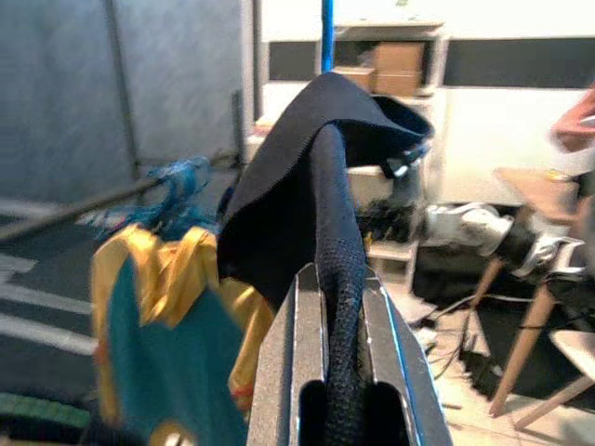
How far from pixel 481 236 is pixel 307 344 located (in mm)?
504

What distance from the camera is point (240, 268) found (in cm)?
17.2

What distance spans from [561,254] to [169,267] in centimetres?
53.3

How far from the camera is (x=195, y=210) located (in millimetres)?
611

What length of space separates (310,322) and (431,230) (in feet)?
1.547

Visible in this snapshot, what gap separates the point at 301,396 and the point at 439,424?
0.074 ft

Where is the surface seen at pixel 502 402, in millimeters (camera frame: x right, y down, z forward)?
(713, 644, 1332)

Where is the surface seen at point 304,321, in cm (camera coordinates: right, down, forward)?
(0.1, 2.0, 7.5)

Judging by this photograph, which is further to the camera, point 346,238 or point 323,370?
point 346,238

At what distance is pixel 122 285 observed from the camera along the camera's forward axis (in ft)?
1.993

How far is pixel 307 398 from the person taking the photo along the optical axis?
0.063 metres

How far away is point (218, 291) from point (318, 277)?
523 millimetres

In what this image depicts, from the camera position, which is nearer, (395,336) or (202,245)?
(395,336)

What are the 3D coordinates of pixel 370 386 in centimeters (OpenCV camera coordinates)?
(1.2, 2.9, 6.6)

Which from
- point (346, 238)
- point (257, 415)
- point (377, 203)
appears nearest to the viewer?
point (257, 415)

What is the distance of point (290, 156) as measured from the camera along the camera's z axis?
5.65 inches

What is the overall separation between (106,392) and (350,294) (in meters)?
0.763

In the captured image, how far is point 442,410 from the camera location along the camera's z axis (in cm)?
6.3

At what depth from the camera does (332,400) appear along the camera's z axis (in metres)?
0.066

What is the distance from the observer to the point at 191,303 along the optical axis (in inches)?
22.86

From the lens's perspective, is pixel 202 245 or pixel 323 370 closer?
pixel 323 370

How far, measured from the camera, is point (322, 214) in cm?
10.4

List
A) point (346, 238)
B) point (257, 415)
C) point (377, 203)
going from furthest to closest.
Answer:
point (377, 203) > point (346, 238) > point (257, 415)
